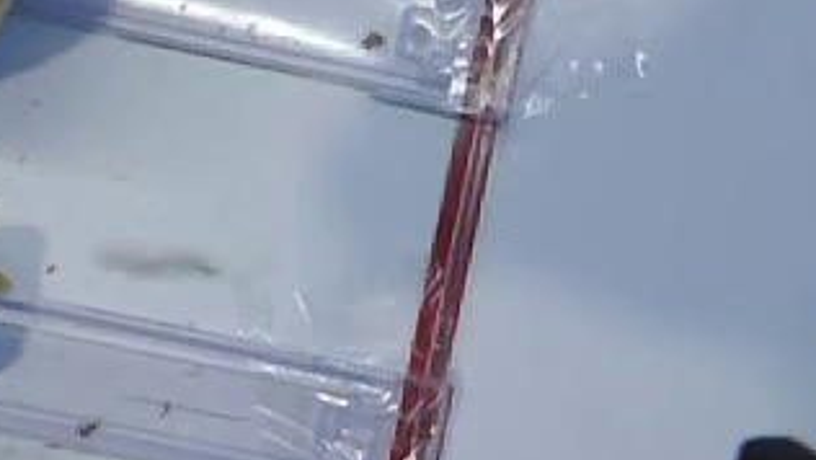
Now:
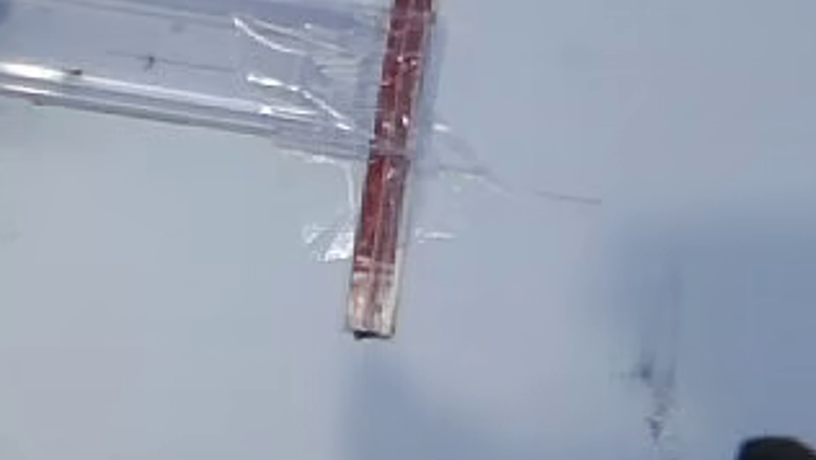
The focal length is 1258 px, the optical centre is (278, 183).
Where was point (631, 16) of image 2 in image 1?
[644, 379]
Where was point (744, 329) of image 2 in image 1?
out of view
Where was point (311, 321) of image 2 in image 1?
out of view
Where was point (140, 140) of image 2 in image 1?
out of view
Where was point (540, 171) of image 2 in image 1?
out of view
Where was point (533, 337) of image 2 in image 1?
out of view
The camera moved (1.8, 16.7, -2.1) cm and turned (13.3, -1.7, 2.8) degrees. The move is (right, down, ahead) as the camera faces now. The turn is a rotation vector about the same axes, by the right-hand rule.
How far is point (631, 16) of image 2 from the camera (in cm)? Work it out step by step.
Match in image 1: (644, 379)
Lens distortion: small
Corrected for the turn = (644, 379) rotated by (-13.3, 1.7, -2.8) degrees = (728, 678)
Parallax in y = 678 - 16 = 662 px
Pixels from centre = 678 - 183 = 495 px
Depth = (focal length * move down - pixels from centre * move ahead) / parallax = (1258 * 16.7 - 495 * (-2.1)) / 662 = (21008.6 - (-1039.5)) / 662 = 22048.1 / 662 = 33.3 cm
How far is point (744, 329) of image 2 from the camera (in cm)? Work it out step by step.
Match in image 1: out of view, so can't triangulate
Estimated depth ~ 31.1 cm
